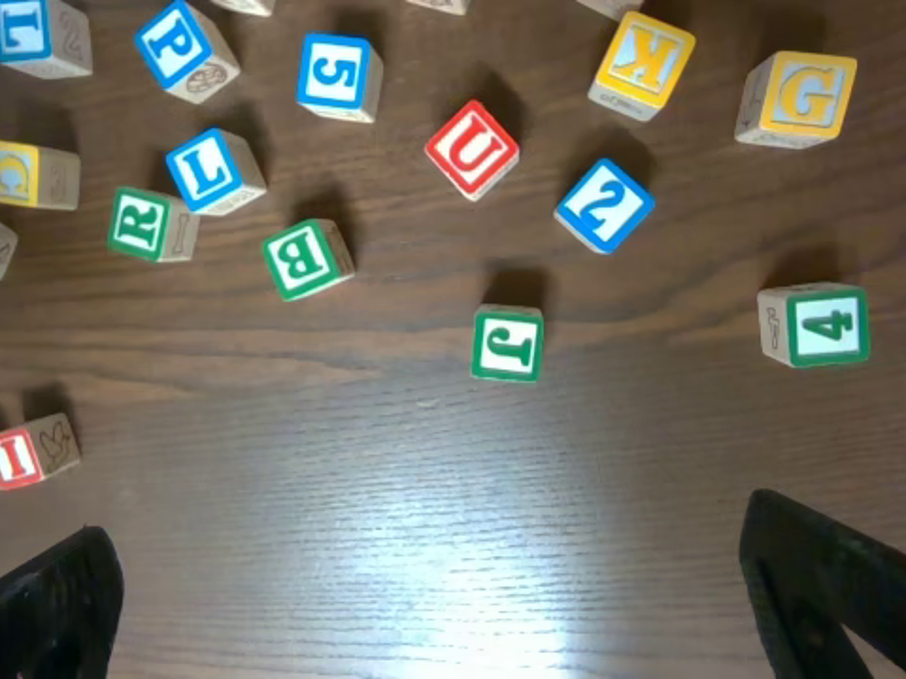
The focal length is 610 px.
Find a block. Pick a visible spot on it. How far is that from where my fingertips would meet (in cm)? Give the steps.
Where the fingertips would meet: pixel (408, 561), depth ≈ 9.5 cm
Block: pixel (816, 332), depth ≈ 24.9 cm
Ahead = object depth − fingertip depth = 24.9 − 9.5 = 15.4 cm
Right of the fingertips ≈ 16.7 cm
Down from the fingertips ≈ -3.6 cm
Total distance = √(ahead² + right² + down²) = √(15.4² + 16.7² + (-3.6)²) = 23.0 cm
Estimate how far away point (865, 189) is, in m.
0.265
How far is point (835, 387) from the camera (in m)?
0.279
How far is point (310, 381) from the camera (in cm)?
32.2
